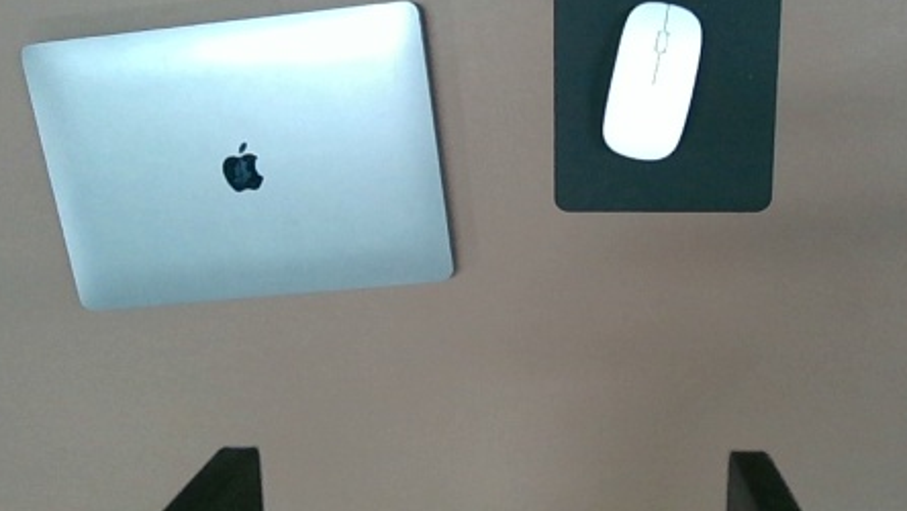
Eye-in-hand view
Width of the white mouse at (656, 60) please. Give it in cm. about 5.7 cm
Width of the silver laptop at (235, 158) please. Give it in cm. about 21.1 cm
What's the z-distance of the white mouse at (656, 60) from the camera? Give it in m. about 0.557 m
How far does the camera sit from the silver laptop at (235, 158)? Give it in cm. about 59.9 cm
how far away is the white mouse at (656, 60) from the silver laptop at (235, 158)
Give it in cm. about 32.3 cm
